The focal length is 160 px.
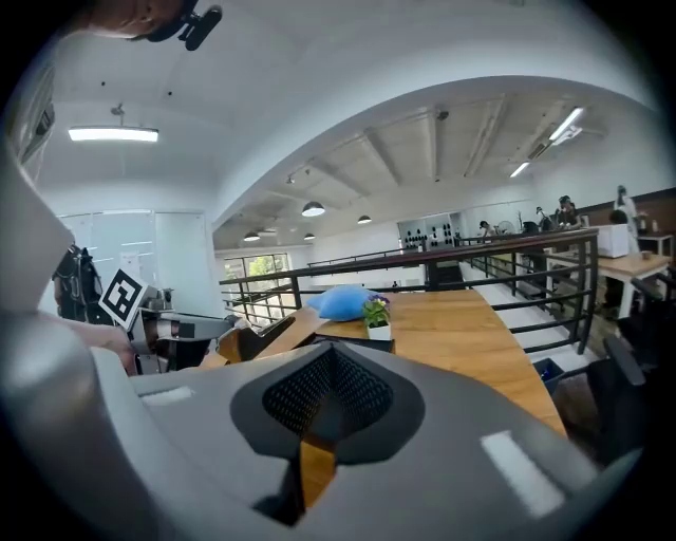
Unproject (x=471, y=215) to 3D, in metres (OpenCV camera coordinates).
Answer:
(4.561, -1.753, 4.342)

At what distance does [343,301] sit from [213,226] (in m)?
3.582

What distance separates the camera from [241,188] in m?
1.990

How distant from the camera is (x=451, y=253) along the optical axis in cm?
86.7

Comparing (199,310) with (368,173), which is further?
(368,173)

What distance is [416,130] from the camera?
2774 millimetres

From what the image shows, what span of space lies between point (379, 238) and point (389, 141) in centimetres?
342.6

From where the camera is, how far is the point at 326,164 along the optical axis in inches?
154.20

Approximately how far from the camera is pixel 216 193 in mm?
2675

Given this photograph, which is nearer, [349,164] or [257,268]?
[349,164]

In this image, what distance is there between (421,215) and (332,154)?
12.005 ft

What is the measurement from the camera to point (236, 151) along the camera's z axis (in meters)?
2.120

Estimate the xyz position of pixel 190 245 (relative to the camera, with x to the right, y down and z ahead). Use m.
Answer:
(-2.726, -0.391, 2.348)

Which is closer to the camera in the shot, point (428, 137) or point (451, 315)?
point (451, 315)

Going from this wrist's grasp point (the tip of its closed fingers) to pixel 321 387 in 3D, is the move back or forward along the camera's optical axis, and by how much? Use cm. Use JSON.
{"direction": "back", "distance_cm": 2.0}

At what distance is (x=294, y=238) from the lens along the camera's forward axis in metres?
6.607

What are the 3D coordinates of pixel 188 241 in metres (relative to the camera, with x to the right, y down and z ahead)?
(-2.757, -0.469, 2.317)

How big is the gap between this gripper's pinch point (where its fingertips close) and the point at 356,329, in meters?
0.544

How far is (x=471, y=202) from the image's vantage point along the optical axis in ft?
13.799

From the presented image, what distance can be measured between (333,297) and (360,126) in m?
1.469

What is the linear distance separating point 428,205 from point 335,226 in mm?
3670

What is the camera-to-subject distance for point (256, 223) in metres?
5.671

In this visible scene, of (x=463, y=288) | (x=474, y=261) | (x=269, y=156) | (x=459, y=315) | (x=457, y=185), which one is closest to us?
(x=459, y=315)

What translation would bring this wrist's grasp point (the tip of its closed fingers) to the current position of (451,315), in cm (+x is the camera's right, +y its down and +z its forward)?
(46.3, 14.1, 43.7)

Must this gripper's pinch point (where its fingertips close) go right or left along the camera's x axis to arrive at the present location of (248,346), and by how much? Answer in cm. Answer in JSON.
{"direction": "left", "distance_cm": 11.9}

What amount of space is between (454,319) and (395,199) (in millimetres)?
5892

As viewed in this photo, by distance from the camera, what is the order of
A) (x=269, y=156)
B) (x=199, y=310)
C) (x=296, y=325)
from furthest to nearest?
1. (x=199, y=310)
2. (x=269, y=156)
3. (x=296, y=325)
